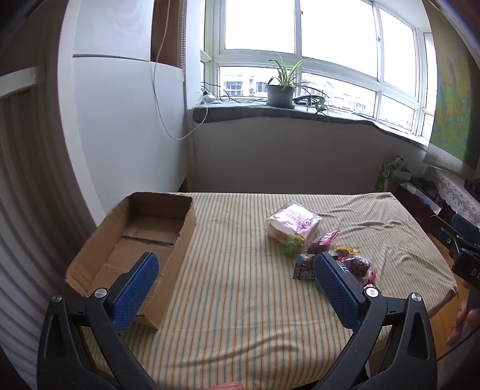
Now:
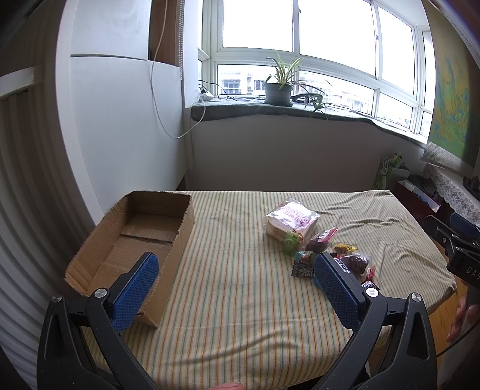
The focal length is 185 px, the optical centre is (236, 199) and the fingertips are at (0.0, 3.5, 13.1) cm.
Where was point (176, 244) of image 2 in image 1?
[177, 246]
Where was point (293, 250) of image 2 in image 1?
[295, 253]
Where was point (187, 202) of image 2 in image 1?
[189, 204]
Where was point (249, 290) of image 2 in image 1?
[250, 293]
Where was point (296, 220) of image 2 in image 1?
[298, 222]
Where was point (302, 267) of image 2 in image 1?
[304, 270]
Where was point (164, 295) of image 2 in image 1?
[165, 298]
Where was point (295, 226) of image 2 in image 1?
[297, 228]
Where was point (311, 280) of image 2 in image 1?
[313, 283]
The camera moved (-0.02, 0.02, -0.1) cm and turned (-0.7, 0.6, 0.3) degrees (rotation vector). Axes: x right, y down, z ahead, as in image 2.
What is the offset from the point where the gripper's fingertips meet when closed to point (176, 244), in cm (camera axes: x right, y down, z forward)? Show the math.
In image 1: (177, 246)
Lens distortion: small
Without the rotation = (177, 246) rotated by (0.7, -0.6, -0.3) degrees = (175, 244)
Parallax in x = 175 - 176 = -1 px, too small to triangulate
Depth by eye: about 26.9 cm
Right of the camera: about -9.3 cm
Down from the camera: about 6.9 cm
From the fingertips = (right, down, depth) - fingertips = (-9.3, 6.9, 26.9) - (0.0, 3.5, 13.1) = (-9.3, 3.4, 13.8) cm
Between the fingers? no
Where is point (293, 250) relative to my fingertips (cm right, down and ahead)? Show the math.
In image 1: (295, 253)
Lens distortion: small
Without the rotation = (295, 253) rotated by (0.7, -0.6, -0.3) degrees = (293, 250)
Parallax in x = 293 - 293 = 0 px, too small to triangulate
Depth by eye: about 31.2 cm
Right of the camera: about 10.2 cm
Down from the camera: about 9.2 cm
From the fingertips = (right, down, depth) - fingertips = (10.2, 9.2, 31.2) - (0.0, 3.5, 13.1) = (10.2, 5.7, 18.1) cm
Between the fingers? no
